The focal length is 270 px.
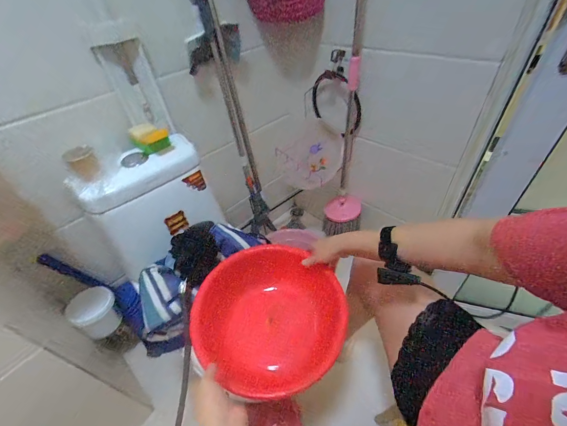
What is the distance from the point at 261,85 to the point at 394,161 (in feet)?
2.121

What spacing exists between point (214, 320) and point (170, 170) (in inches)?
17.05

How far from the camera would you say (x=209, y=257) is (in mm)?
725

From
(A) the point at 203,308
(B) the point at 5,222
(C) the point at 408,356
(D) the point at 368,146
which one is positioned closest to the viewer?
(C) the point at 408,356

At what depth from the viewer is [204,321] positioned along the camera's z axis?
611 millimetres

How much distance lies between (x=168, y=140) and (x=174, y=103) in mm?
311

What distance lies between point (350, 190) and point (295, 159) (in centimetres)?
29.8

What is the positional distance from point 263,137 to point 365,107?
41.0 cm

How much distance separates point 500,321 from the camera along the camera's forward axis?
0.464 metres

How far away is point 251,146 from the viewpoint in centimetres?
112.1

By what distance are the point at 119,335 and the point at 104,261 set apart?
0.259 metres

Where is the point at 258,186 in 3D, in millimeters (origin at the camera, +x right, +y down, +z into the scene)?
(-113, -123, 1220)

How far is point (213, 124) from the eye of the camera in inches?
42.74

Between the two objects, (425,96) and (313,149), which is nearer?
(425,96)

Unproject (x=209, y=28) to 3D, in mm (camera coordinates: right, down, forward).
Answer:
(-233, -579, 842)

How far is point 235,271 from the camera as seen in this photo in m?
0.665

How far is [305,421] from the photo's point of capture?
2.900 ft

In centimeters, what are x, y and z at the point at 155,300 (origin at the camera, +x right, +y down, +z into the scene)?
(-29.8, 20.3, 62.3)

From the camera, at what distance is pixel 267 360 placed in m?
0.608

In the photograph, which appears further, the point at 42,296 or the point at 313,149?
the point at 313,149

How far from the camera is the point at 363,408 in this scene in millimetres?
922

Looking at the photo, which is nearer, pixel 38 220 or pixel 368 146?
pixel 38 220

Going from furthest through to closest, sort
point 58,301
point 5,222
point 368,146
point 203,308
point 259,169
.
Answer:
point 259,169 > point 368,146 > point 58,301 > point 5,222 > point 203,308
